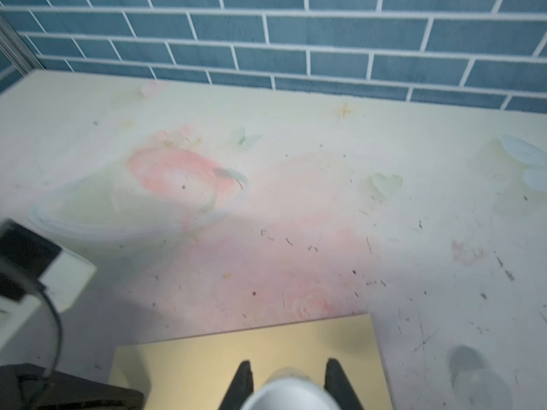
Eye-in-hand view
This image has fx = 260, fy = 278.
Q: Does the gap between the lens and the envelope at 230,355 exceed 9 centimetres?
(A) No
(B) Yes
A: (B)
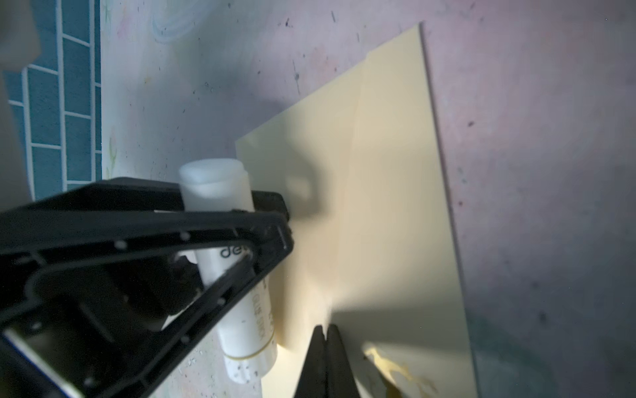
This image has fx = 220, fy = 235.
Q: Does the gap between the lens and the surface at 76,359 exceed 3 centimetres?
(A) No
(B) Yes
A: (B)
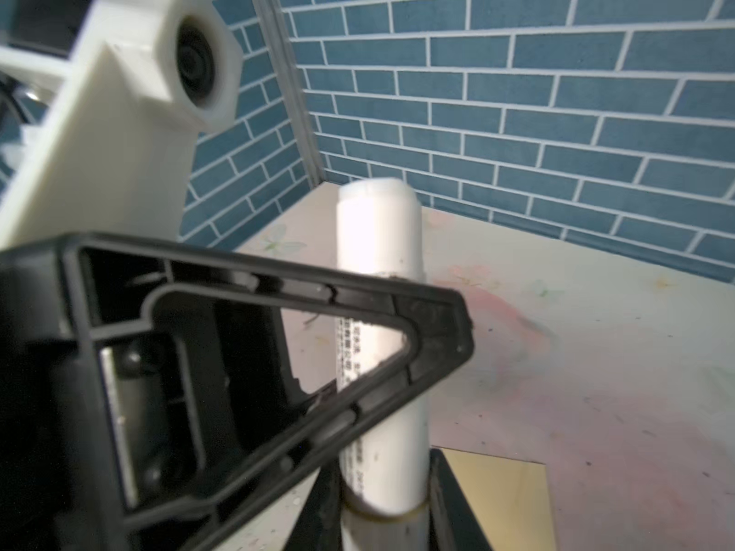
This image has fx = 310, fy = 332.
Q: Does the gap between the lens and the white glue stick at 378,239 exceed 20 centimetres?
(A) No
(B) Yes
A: (A)
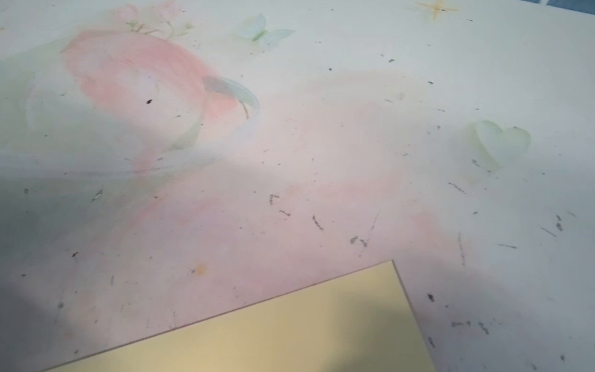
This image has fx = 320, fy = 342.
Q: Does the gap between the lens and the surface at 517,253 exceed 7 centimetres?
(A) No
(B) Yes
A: (B)
